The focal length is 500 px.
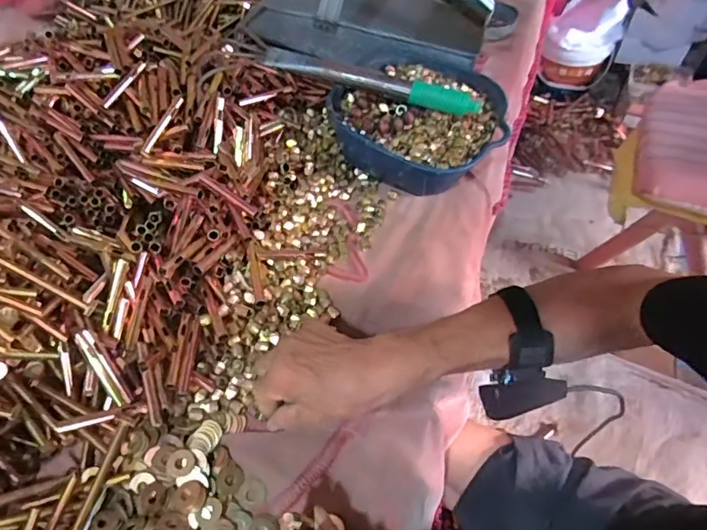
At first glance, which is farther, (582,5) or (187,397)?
(582,5)

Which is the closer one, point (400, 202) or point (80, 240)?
point (80, 240)

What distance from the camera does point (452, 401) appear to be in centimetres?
53.0

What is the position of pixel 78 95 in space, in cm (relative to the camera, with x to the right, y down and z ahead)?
(-36.3, -22.3, 63.3)

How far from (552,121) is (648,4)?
0.42 meters

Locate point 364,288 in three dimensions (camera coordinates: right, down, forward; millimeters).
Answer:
(12, 28, 574)

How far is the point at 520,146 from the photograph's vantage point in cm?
145.1

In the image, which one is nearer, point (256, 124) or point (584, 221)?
point (256, 124)

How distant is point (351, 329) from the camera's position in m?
0.54

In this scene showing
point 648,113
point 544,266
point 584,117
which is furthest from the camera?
point 584,117

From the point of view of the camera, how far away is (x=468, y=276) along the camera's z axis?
0.59 m

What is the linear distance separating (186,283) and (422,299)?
0.26 meters

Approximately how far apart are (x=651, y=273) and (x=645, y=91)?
1196 mm

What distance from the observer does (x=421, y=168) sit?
1.938 feet

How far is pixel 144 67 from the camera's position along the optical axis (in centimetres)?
64.9

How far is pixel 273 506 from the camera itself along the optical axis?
1.408 ft

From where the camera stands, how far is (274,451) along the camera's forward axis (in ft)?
1.49

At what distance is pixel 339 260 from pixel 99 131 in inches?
14.63

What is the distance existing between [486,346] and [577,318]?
0.08 meters

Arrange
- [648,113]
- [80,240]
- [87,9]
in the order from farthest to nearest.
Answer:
[648,113]
[87,9]
[80,240]

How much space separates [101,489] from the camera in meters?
0.42

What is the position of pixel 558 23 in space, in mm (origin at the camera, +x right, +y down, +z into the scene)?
(599, -709, 1508)

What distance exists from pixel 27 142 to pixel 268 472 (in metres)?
0.52
